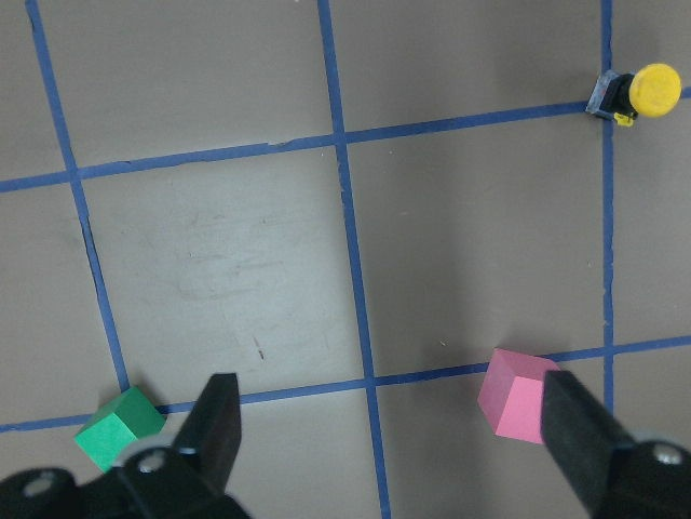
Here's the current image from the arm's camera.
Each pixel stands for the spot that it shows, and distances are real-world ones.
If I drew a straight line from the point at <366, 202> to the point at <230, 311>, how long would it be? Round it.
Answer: 7 in
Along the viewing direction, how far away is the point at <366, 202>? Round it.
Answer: 18 in
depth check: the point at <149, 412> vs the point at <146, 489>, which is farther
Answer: The point at <149, 412>
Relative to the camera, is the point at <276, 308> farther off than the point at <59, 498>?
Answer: Yes
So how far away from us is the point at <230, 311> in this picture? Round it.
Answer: 19 in
